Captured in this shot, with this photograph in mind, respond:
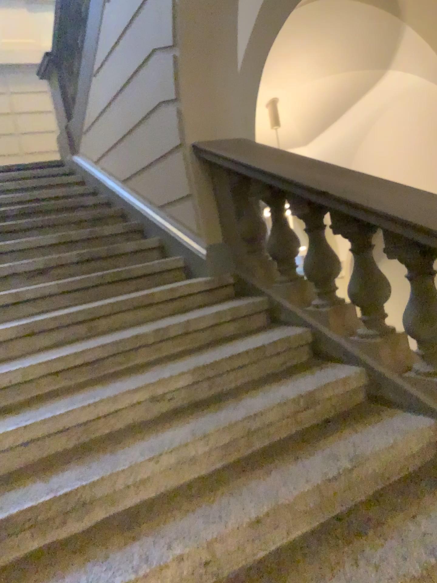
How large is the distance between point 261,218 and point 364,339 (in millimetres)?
889

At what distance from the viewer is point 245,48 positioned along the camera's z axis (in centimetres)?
302

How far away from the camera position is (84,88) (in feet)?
14.2

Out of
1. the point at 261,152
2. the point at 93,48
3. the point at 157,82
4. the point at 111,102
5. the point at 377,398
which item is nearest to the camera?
the point at 377,398

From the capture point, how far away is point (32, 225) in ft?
11.7

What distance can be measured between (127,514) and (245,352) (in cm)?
88

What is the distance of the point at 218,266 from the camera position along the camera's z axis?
9.66ft

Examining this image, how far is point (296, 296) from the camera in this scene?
2512 millimetres

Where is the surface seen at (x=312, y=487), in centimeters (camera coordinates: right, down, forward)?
(30, 64, 154)

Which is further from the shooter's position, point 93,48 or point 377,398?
point 93,48

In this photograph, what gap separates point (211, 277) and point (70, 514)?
1.65 meters

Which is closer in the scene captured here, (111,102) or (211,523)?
(211,523)

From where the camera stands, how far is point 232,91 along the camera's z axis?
9.80 feet

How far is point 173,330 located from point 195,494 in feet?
3.07

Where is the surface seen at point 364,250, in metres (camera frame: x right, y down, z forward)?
(0.62, -0.15, 2.06)

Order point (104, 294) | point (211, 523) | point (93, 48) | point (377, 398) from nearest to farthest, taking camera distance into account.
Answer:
point (211, 523)
point (377, 398)
point (104, 294)
point (93, 48)

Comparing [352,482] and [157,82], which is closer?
[352,482]

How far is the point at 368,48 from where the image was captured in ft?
14.7

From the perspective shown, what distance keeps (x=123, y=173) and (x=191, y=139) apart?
44.1 inches

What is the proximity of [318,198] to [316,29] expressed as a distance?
295cm

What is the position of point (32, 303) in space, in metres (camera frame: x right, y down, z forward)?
(-1.01, 0.10, 2.67)

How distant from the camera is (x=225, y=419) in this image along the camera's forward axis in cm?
182

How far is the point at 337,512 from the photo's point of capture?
5.30ft
